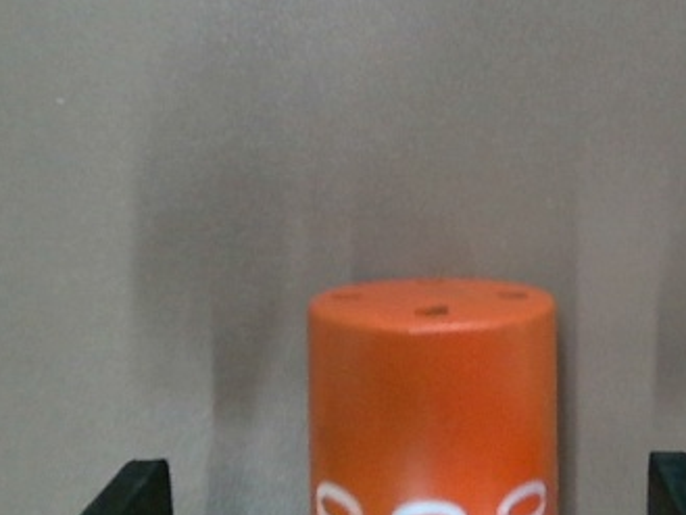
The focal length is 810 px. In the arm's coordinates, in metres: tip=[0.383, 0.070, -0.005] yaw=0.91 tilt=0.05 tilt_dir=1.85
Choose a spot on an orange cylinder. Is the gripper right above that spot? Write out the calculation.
Orange cylinder: pixel (434, 474)
Where the gripper would land: (414, 475)
Gap right in the picture: about 0.005 m
Gap up in the picture: about 0.014 m
Picture right, in the arm's axes = (cos(yaw), sin(yaw)) = (cos(0.91), sin(0.91)) = (0.614, 0.790)
Picture up, in the arm's axes = (-sin(yaw), cos(yaw)) = (-0.790, 0.614)
Move = gap right * picture right + gap up * picture up = 0.005 * (0.614, 0.790) + 0.014 * (-0.790, 0.614) = (-0.008, 0.013) m
Target = tip + move = (0.383, 0.070) + (-0.008, 0.013) = (0.375, 0.083) m
Length of the move = sqrt((-0.008)^2 + 0.013^2) = 0.015 m
Lined up (within 0.02 m)? 0.015 < 0.02, so yes
